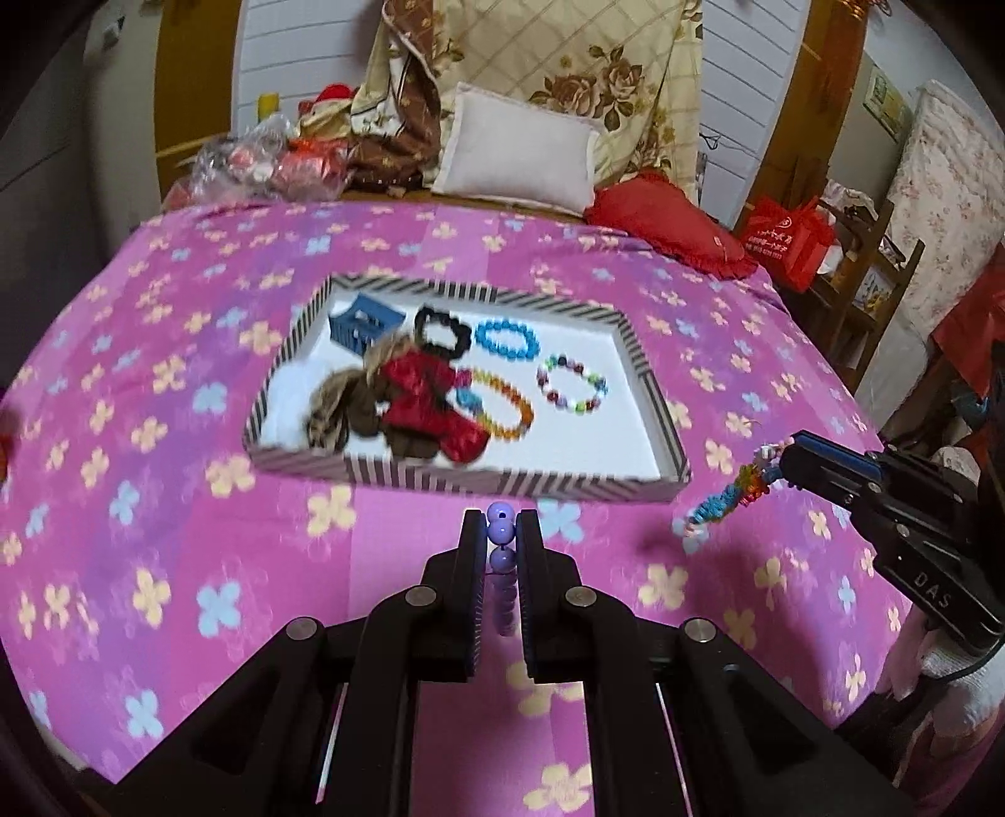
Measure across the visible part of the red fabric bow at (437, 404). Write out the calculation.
Actual span: about 9.1 cm
Edge pixels: (385, 376), (487, 431)
Span in the image = sqrt((487 - 385)^2 + (431 - 376)^2) = 116 px
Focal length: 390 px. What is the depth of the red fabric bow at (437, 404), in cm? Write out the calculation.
Depth = focal length * actual span / span in the image = 390 * 9.1 / 116 = 30.6 cm
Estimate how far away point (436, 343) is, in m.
0.346
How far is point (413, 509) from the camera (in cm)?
25.6
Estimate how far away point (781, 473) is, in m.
0.147
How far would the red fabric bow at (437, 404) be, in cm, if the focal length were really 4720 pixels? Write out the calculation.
Depth = focal length * actual span / span in the image = 4720 * 9.1 / 116 = 370.3 cm
